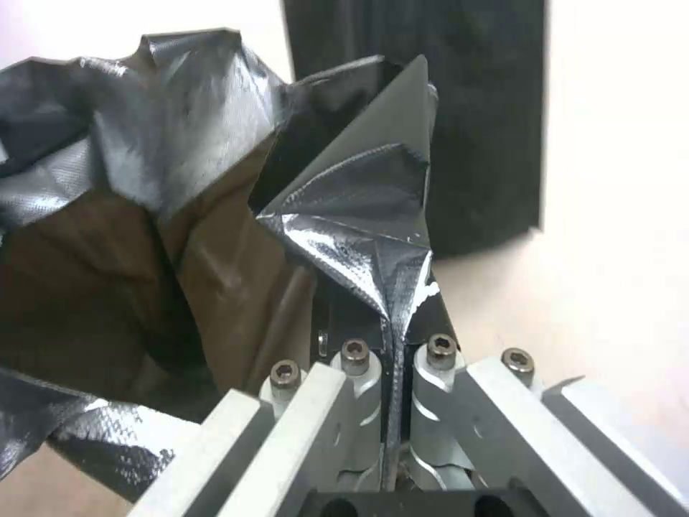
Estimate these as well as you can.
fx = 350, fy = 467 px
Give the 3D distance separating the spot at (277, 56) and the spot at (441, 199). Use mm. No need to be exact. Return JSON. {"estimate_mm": 261}
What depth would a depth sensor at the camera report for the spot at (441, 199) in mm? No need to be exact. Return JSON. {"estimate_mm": 441}
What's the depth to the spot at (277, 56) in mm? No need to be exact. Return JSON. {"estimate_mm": 467}
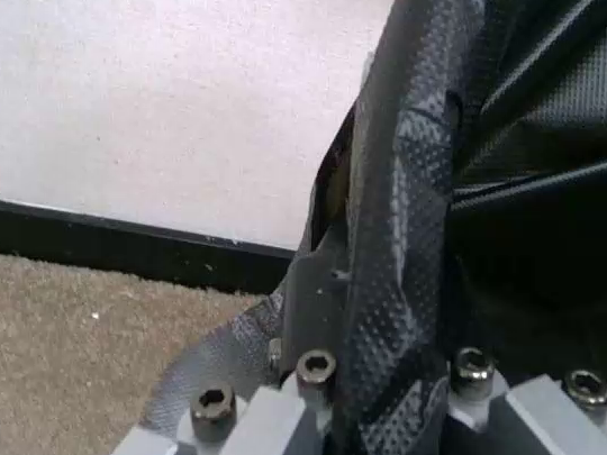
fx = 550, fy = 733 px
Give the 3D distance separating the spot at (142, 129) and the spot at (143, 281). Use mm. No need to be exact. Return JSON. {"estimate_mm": 146}
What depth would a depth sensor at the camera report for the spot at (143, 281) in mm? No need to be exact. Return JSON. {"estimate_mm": 623}
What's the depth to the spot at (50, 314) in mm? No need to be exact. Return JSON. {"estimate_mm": 575}
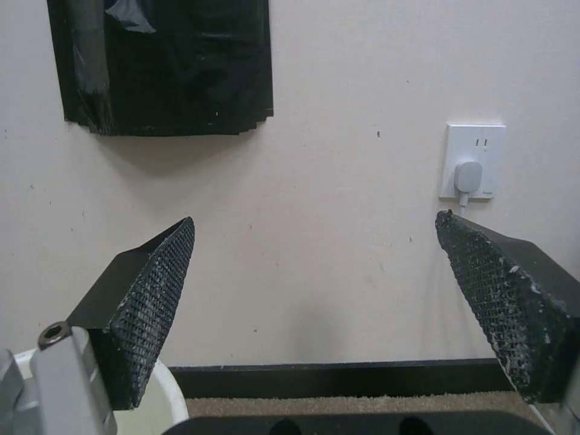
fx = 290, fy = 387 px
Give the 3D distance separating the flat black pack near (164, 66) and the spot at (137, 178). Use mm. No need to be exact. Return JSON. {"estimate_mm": 164}
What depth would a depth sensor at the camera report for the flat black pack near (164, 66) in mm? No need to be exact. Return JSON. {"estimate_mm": 385}
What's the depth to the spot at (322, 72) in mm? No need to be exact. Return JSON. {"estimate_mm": 437}
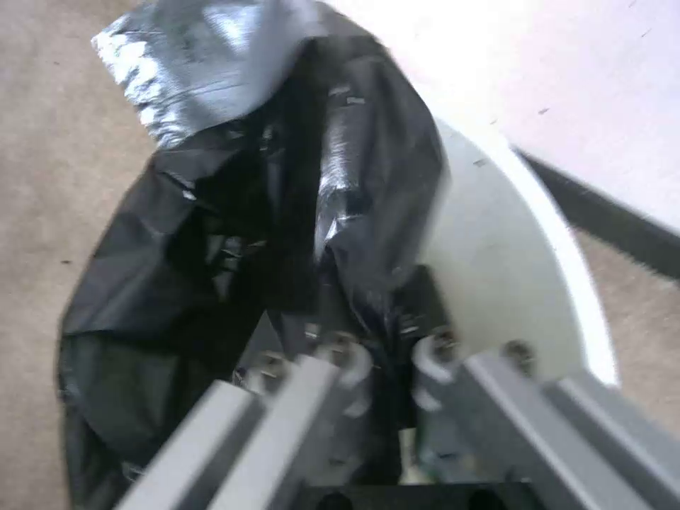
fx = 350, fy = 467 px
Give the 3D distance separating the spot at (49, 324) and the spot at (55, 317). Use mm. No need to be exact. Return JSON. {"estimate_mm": 9}
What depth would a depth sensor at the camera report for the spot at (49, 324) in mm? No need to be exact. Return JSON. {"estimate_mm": 446}
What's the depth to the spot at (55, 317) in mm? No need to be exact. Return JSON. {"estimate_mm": 449}
